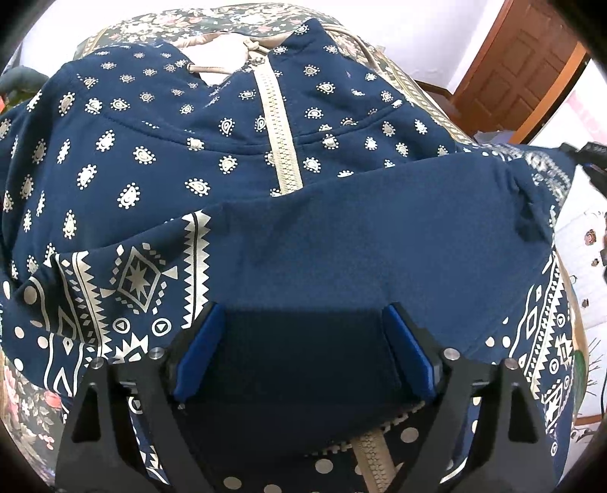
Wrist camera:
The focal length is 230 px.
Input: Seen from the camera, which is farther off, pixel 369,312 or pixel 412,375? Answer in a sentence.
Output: That would be pixel 369,312.
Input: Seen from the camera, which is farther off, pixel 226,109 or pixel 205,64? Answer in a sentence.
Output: That would be pixel 205,64.
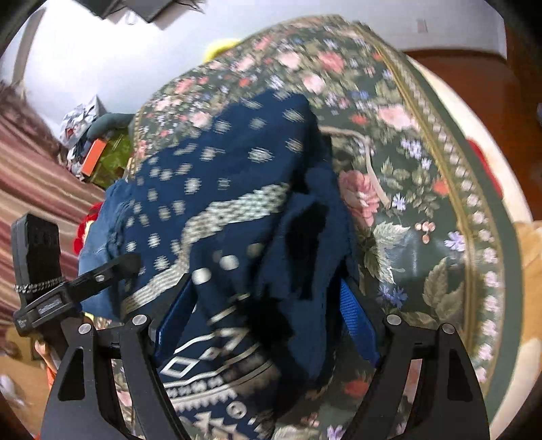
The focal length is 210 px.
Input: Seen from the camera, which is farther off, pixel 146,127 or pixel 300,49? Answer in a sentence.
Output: That would be pixel 146,127.
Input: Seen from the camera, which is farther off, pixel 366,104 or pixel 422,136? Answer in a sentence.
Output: That would be pixel 366,104.
